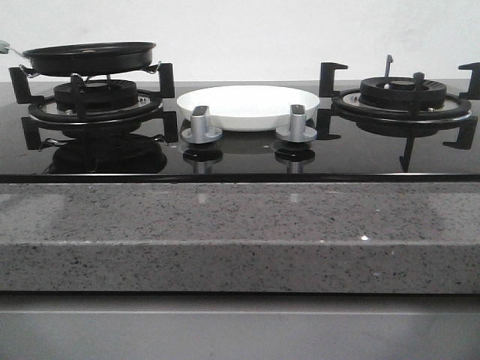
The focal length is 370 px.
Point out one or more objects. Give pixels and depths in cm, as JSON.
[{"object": "white round plate", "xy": [247, 108], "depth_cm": 27.1}, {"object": "black frying pan", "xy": [130, 58], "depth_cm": 46.1}, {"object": "chrome wire pan stand", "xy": [29, 71], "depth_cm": 50.3}, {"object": "black glass gas cooktop", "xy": [292, 151], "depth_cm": 35.6}]
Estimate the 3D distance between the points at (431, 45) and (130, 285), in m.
0.770
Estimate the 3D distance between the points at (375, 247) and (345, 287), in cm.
3.5
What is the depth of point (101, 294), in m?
0.288
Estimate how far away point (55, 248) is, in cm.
23.6
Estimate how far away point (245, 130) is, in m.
0.408
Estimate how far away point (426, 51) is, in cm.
75.8
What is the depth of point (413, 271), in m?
0.240
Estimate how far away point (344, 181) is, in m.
0.311
